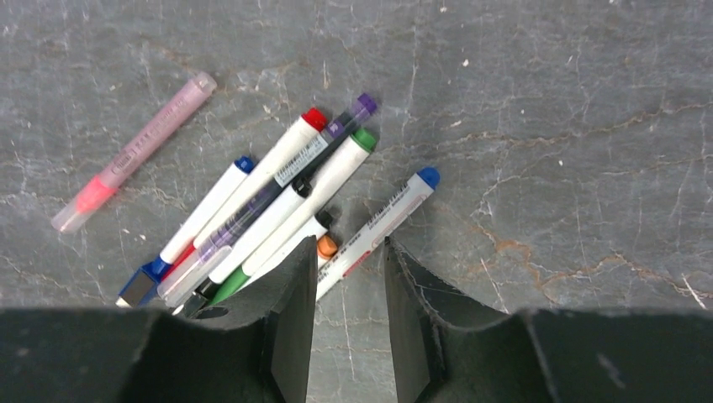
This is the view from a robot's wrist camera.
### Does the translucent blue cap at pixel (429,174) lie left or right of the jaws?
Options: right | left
right

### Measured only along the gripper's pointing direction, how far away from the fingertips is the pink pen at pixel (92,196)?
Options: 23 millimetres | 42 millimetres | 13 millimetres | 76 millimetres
42 millimetres

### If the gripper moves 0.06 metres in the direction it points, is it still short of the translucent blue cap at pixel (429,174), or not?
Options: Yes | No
No

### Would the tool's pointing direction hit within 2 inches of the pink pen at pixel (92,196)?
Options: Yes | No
No

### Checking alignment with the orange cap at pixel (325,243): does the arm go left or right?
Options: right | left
left

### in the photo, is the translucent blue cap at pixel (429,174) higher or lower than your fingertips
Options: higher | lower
higher

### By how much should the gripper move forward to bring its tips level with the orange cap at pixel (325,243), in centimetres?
1.5 centimetres.

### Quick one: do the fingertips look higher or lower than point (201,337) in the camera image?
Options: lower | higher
higher

